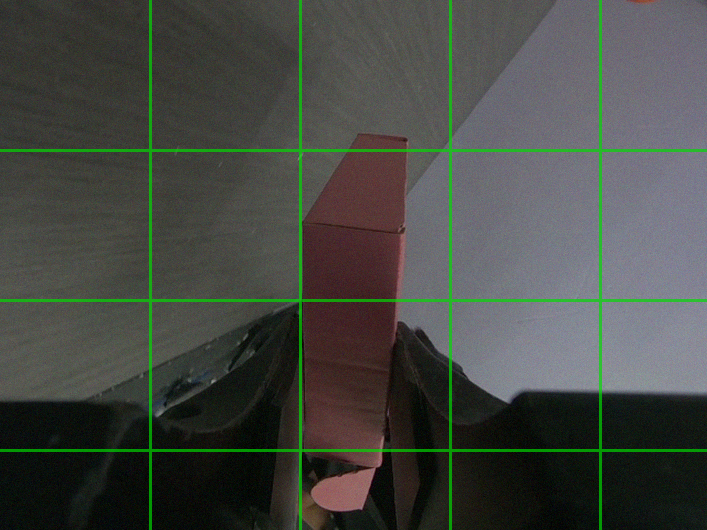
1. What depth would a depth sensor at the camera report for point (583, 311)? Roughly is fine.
roughly 76 centimetres
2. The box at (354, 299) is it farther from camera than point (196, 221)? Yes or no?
no
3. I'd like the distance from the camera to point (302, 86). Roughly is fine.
roughly 23 centimetres
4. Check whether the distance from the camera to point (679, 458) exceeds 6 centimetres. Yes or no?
no
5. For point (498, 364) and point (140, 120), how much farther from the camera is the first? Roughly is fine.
roughly 66 centimetres
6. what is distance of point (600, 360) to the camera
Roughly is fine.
roughly 75 centimetres
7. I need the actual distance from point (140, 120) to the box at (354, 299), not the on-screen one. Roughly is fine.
roughly 10 centimetres
